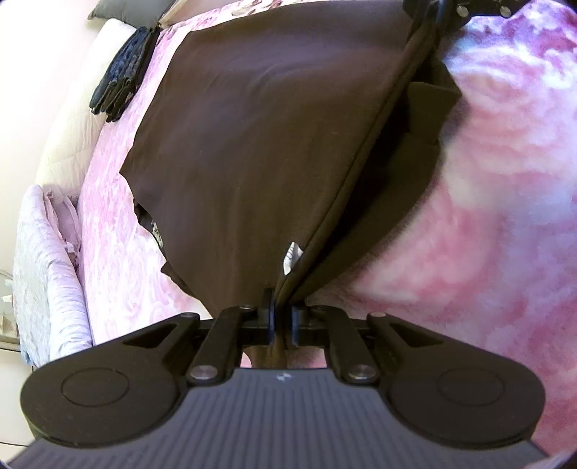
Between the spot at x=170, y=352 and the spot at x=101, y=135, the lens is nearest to the spot at x=170, y=352.
